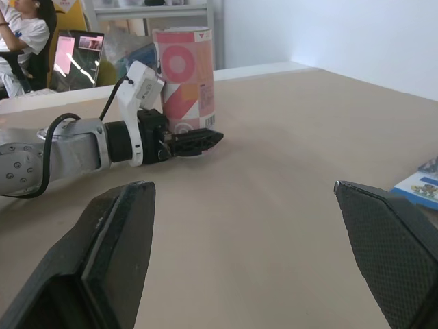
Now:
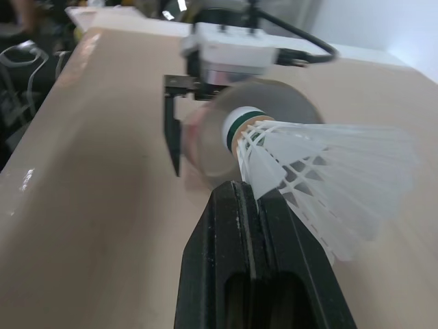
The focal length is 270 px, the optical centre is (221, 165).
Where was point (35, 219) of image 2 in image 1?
out of view
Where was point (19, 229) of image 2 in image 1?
out of view
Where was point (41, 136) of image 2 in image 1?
out of view
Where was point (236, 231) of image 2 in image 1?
on the gripper
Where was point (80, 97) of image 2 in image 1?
out of view
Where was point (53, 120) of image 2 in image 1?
out of view
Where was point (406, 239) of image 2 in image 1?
hidden
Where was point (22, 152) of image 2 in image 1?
out of view
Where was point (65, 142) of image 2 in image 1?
out of view
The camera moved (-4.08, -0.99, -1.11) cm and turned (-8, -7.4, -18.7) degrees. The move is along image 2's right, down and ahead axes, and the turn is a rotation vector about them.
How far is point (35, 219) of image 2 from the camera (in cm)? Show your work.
Same point in image 1: out of view, so can't triangulate
Depth by eye ≈ 19.7 cm
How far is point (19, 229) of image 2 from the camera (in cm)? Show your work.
Same point in image 1: out of view, so can't triangulate
Depth by eye ≈ 19.0 cm
